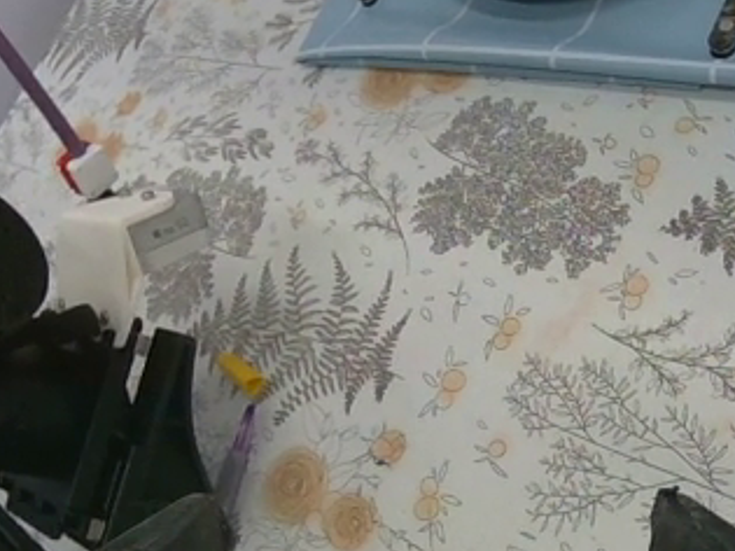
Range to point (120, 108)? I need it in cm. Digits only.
69.1
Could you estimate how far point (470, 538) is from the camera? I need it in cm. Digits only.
38.5
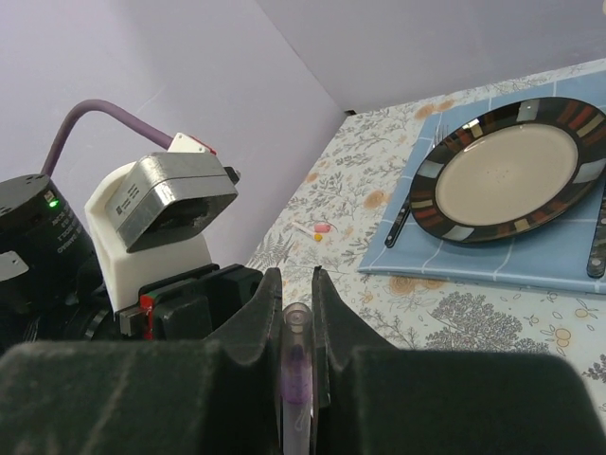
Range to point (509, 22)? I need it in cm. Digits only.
50.5
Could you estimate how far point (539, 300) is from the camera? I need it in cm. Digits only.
33.9
